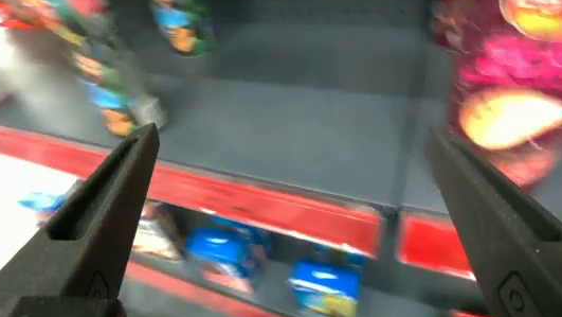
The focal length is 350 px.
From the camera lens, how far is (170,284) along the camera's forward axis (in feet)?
2.233

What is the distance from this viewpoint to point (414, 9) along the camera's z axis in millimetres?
434

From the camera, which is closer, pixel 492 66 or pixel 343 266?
pixel 492 66

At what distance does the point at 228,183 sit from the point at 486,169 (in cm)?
25.3

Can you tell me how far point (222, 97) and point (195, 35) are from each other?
0.404 feet

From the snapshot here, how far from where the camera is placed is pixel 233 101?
40.1cm

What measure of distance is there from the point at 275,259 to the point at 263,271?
3.3cm

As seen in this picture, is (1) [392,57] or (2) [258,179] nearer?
(2) [258,179]

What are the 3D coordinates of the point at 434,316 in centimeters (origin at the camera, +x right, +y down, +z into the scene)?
(24.7, 25.5, 57.2)

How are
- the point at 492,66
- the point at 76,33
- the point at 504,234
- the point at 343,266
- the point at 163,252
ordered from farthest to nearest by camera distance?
the point at 163,252 > the point at 343,266 > the point at 76,33 > the point at 492,66 > the point at 504,234

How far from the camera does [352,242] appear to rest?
0.296 metres

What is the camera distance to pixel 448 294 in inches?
23.18

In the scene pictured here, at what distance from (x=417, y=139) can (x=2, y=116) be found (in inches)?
21.17

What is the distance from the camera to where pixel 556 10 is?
0.510 feet

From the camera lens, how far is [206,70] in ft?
1.489

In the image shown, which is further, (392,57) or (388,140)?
(392,57)

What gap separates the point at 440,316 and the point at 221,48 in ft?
1.773

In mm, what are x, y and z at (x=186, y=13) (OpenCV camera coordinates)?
(-126, -193, 448)

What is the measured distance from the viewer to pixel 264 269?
0.640m

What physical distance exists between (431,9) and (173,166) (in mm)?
361

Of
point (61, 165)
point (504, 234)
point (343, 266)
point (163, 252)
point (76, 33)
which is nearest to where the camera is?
point (504, 234)

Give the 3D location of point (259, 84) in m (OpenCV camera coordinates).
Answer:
(-0.026, -0.089, 0.413)

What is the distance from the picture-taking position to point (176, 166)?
0.347m
